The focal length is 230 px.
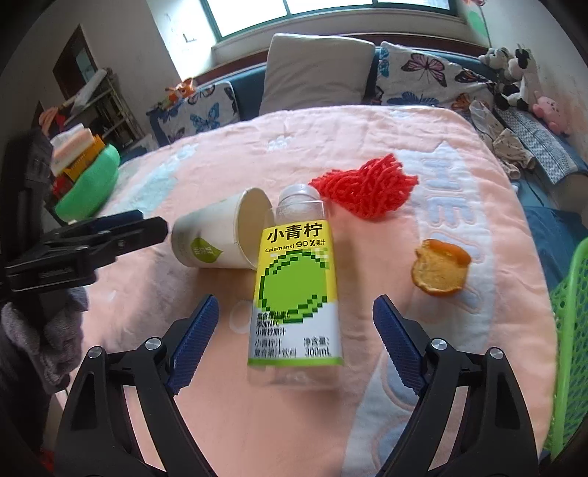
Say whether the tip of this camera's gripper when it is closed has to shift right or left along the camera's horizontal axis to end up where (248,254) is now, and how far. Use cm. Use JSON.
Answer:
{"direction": "left", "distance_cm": 3.5}

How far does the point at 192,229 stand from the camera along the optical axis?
0.577 feet

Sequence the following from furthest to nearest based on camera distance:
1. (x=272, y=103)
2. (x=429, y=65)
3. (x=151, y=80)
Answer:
1. (x=151, y=80)
2. (x=272, y=103)
3. (x=429, y=65)

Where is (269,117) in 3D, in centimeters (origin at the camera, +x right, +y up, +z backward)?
(-5.7, 25.7, -43.6)

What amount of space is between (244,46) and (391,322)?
204.8 centimetres

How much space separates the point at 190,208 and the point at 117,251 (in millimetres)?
194

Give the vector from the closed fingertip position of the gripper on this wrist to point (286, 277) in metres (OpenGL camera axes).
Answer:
(-0.007, 0.011, -0.010)

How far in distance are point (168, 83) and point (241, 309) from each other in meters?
1.704

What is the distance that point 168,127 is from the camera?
3.811ft

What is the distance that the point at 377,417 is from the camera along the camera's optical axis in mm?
106

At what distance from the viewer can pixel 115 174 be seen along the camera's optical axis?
471mm

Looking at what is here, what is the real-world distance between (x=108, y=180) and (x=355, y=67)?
3.391 feet

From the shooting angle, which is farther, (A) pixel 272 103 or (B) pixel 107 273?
(A) pixel 272 103

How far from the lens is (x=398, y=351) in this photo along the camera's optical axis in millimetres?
82

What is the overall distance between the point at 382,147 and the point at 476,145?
15.5 cm

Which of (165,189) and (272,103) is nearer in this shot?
(165,189)

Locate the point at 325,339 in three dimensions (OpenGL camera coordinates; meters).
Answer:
(0.015, -0.054, -0.109)

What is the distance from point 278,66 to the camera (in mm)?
857

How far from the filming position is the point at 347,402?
0.387 feet

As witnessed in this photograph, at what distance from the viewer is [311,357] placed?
10.4 cm

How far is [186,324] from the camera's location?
0.086 metres

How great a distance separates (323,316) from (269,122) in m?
0.412

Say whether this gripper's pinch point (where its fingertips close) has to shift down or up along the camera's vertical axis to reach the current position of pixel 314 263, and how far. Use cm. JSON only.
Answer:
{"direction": "up", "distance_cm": 2.0}

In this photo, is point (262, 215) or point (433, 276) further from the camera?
point (262, 215)

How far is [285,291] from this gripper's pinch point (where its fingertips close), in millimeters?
9

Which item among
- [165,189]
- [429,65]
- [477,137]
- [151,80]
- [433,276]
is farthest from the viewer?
[151,80]

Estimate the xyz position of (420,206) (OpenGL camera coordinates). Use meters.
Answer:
(0.124, 0.030, -0.201)
